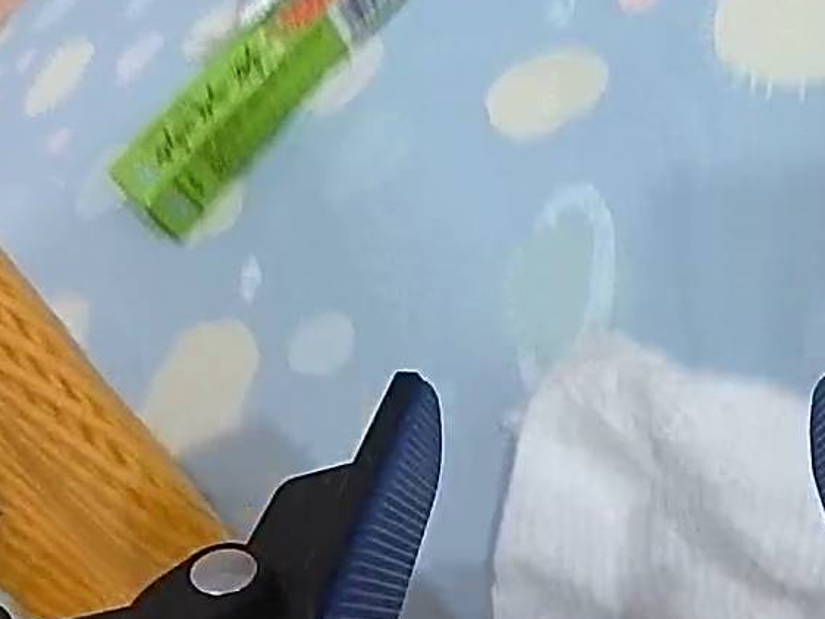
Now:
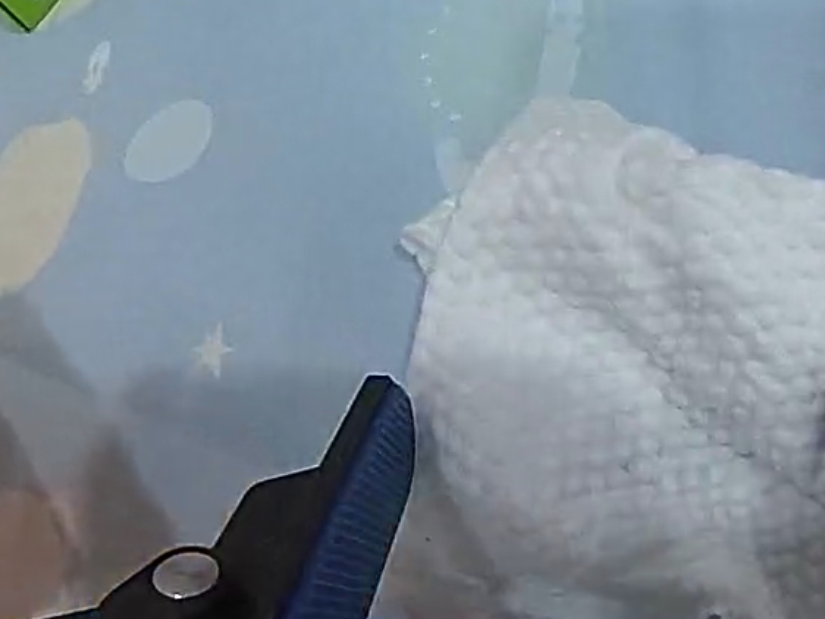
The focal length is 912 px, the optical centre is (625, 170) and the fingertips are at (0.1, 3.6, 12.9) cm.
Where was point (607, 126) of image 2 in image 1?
[634, 349]
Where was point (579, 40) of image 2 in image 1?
[613, 284]
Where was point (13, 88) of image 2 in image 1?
[175, 288]
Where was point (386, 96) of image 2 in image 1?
[480, 318]
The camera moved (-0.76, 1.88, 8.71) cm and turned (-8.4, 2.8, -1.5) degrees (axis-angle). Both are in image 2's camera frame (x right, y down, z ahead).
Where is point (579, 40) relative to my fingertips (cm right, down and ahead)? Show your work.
Same point in image 1: (613, 284)
Lens distortion: small
With the camera's turn undone = (613, 284) rotated by (8.4, -2.8, 1.5) degrees = (567, 149)
Parallax in y = 149 − 40 = 109 px
Pixels from centre = 149 − 170 = -21 px
Depth = (focal length × move down − pixels from centre × move ahead) / parallax = (912 × 1.88 − (-21) × 8.71) / 109 = (1714.56 − (-182.91)) / 109 = 1897.47 / 109 = 17.4 cm
Right of the camera = (x − centre x) × depth / focal length = (579 − 625) × 17.4 / 912 = -0.9 cm
Down from the camera = (y − centre y) × depth / focal length = (40 − 170) × 17.4 / 912 = -2.5 cm
Offset = (right, down, depth) − fingertips = (-0.9, -2.5, 17.4) − (0.1, 3.6, 12.9) = (-1.0, -6.1, 4.5) cm
Is that point where the fingertips would close? no
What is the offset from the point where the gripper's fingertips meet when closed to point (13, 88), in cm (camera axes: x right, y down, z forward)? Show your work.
Same point in image 1: (175, 288)
Lens distortion: too large to triangulate
Estimated depth ≈ 22.5 cm
Right of the camera ≈ -18.1 cm
Down from the camera ≈ -2.4 cm
Offset = (right, down, depth) − fingertips = (-18.1, -2.4, 22.5) − (0.1, 3.6, 12.9) = (-18.2, -6.0, 9.6) cm
Is that point where the fingertips would close? no
